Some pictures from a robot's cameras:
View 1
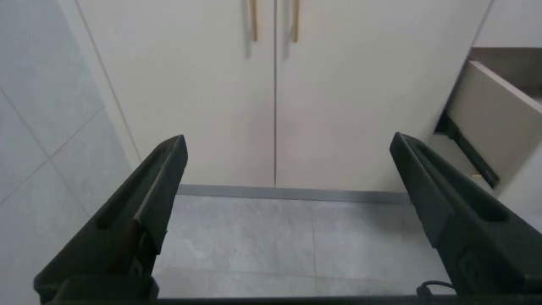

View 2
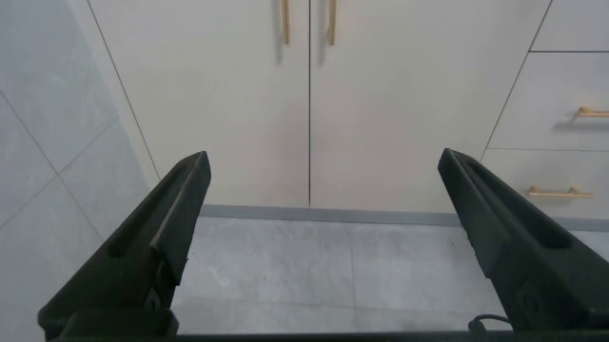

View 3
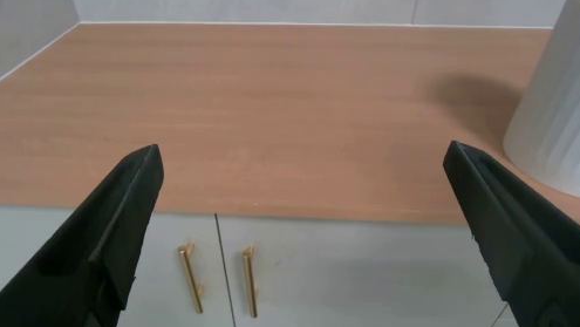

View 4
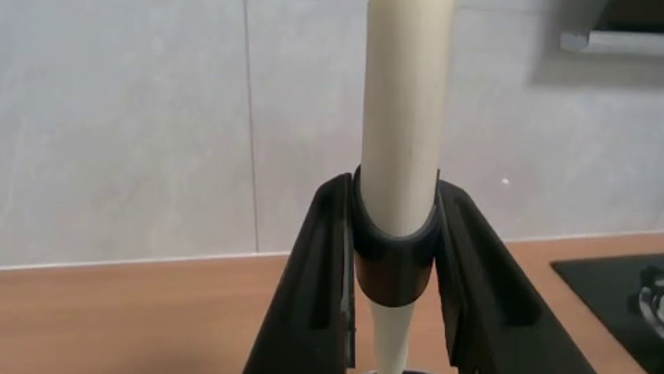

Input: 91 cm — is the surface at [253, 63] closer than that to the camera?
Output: yes
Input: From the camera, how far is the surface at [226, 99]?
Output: 64.1 cm
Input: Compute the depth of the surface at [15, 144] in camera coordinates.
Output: 62.7 cm
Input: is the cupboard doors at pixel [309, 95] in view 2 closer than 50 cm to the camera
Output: no
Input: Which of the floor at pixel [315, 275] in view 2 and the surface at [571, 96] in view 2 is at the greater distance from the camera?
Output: the floor at pixel [315, 275] in view 2
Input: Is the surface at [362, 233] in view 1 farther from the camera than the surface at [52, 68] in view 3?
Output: yes
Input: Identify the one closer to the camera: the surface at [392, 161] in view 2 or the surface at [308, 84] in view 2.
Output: the surface at [308, 84] in view 2
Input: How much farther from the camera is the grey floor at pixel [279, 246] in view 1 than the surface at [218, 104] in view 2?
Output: 19.9 cm
